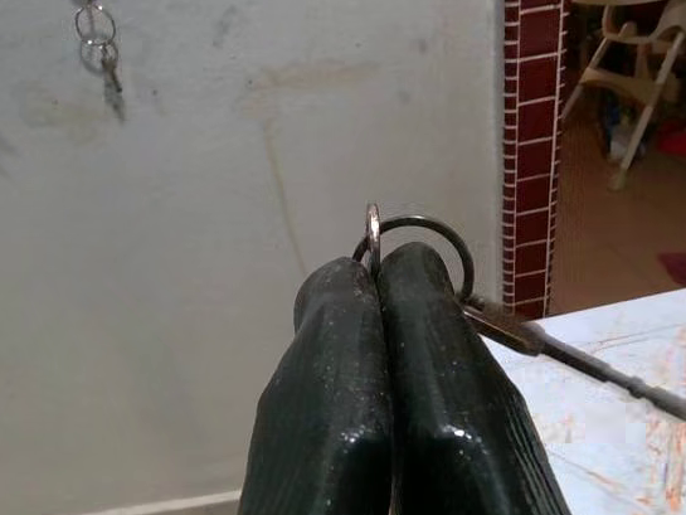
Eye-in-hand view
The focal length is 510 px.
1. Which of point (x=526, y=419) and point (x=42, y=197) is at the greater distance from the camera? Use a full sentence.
Comparing point (x=42, y=197) and point (x=526, y=419), the more distant object is point (x=42, y=197).
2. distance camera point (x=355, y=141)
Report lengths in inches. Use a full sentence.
The z-distance from the camera to point (x=355, y=141) is 26.4 inches.
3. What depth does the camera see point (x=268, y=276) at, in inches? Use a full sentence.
The distance from the camera to point (x=268, y=276) comes out to 30.0 inches.
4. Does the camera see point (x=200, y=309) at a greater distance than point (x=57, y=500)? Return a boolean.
False
